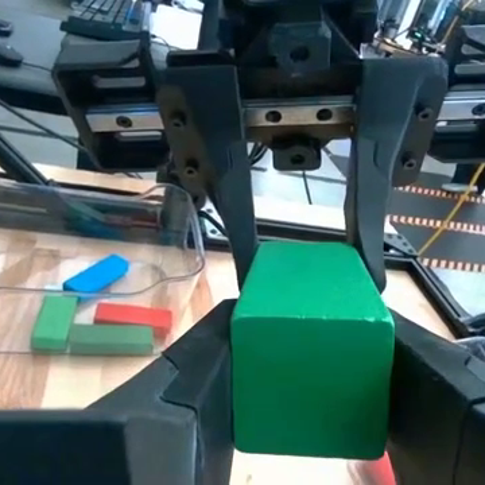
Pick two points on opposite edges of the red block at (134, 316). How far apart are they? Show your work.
Physical size ≈ 7.3 cm
Opposite edges: (97, 308), (169, 325)
Size in the image = √((169 - 97)² + (325 - 308)²) = 74 px
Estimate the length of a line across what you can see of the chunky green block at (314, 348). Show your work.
Physical size ≈ 3.0 cm
Opposite edges: (231, 344), (392, 353)
Size in the image = √((392 - 231)² + (353 - 344)²) = 161 px
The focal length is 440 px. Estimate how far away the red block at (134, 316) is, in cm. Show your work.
Depth = focal length × physical size / size in the image = 440 × 7.3 / 74 = 43.4 cm
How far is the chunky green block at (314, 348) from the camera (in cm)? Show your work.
Depth = focal length × physical size / size in the image = 440 × 3.0 / 161 = 8.2 cm
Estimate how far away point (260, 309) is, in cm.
8.5
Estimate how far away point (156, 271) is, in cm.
53.5
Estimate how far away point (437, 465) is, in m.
0.070
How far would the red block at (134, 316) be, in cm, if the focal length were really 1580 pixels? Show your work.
Depth = focal length × physical size / size in the image = 1580 × 7.3 / 74 = 155.9 cm
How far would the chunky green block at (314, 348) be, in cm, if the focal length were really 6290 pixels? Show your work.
Depth = focal length × physical size / size in the image = 6290 × 3.0 / 161 = 117.2 cm
